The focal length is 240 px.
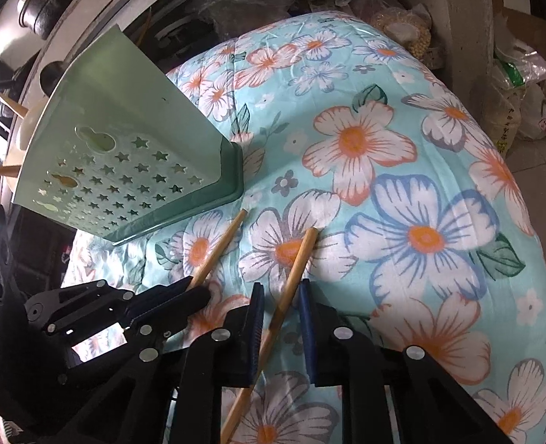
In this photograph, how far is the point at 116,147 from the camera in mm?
110

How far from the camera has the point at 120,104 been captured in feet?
0.283

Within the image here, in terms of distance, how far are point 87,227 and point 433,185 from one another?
0.287m

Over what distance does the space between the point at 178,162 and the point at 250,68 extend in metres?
0.148

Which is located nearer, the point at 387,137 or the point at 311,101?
the point at 387,137

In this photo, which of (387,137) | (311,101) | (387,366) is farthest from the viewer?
(311,101)

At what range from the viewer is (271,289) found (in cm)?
12.3

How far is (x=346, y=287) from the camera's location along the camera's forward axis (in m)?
0.105

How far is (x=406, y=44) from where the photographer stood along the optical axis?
29.9 centimetres

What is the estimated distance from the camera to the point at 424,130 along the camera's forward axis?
0.364 feet

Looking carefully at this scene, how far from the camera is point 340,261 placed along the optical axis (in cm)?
11.1

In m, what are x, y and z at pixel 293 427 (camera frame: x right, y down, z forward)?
(0.010, 0.102, 0.085)

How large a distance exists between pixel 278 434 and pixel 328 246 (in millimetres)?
105

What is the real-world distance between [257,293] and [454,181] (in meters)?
0.112

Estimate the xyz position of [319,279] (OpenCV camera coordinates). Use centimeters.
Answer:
(2.3, 2.8, 11.3)

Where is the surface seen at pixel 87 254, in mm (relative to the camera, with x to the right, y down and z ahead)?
(-233, 38, 230)

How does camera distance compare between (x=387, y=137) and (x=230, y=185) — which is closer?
(x=387, y=137)

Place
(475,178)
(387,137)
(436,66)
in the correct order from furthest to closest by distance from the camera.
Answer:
(436,66) > (387,137) > (475,178)

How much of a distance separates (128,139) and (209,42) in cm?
73.1

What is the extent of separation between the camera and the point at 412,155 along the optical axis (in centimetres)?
10.8

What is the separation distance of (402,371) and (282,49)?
0.909ft

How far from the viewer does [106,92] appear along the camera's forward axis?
7.7 centimetres

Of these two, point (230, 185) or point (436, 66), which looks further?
point (436, 66)
